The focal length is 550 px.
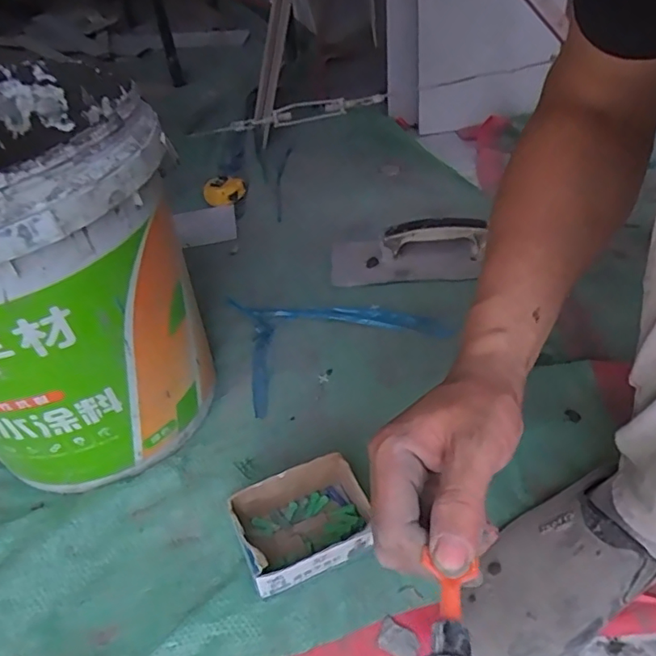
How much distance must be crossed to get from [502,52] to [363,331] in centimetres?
91.6

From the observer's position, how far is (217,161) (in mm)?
1163

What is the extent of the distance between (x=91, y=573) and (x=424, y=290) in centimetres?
53.9

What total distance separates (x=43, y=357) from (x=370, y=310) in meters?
0.440

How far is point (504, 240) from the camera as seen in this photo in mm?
401

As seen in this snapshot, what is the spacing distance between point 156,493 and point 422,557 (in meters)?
0.377

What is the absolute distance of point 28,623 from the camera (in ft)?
1.661

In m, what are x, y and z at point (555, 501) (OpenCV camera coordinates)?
(0.205, 0.156, 0.498)

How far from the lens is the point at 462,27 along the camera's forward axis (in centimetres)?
121.3

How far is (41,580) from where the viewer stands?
529 millimetres

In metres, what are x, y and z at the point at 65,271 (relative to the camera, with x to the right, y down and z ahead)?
(-0.212, -0.046, 0.446)

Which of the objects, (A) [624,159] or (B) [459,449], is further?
(A) [624,159]

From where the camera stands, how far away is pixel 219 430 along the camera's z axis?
0.646 metres

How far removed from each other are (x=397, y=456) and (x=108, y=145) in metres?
0.319

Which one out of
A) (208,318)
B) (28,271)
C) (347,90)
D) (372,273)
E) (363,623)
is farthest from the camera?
(347,90)

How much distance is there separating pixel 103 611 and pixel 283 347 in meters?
0.356

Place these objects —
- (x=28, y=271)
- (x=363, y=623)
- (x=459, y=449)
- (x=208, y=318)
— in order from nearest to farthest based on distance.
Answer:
(x=459, y=449), (x=28, y=271), (x=363, y=623), (x=208, y=318)

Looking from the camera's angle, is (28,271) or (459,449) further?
(28,271)

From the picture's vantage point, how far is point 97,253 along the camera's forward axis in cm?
45.9

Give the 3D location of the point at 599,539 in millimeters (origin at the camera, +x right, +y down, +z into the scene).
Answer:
(216, 169, 441)

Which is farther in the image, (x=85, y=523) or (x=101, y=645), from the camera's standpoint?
(x=85, y=523)

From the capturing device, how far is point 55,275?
0.440 m

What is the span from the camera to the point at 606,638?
1.504 ft
